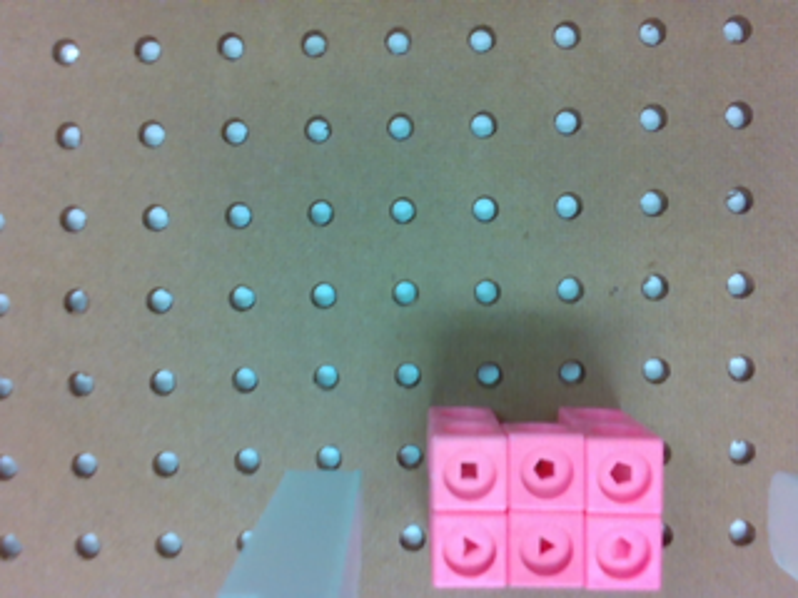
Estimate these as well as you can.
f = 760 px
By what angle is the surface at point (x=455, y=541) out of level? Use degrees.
11
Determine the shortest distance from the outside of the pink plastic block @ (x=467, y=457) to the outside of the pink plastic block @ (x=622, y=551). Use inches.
0.8
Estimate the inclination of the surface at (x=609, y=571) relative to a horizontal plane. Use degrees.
15
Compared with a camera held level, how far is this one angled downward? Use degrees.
87
